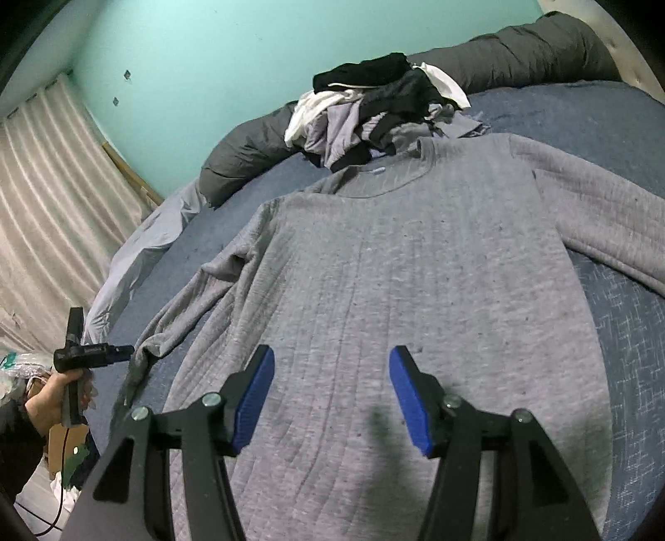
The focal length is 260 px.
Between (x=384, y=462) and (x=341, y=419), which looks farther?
(x=341, y=419)

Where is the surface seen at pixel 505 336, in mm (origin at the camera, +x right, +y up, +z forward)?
(114, -33, 139)

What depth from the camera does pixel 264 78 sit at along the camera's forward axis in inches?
33.82

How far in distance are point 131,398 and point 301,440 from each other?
0.434m

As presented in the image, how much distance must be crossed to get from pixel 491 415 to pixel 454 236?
0.615ft

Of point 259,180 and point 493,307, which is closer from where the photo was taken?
point 493,307

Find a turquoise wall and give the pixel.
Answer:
(208,63)

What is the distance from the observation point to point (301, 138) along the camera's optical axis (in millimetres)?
642

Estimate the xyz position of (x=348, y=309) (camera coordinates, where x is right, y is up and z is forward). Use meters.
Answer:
(0.014, -0.020, 0.228)

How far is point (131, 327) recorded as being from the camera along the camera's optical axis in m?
0.592

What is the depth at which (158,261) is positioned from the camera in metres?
0.934

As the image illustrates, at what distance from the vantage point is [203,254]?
2.060 feet

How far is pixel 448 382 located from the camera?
0.143 m

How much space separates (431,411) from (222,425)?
6.9 centimetres

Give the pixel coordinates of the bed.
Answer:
[615, 125]

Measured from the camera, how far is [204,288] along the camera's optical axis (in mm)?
421

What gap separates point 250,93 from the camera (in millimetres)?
924

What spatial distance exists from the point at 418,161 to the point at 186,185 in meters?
1.320

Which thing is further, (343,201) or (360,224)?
(343,201)
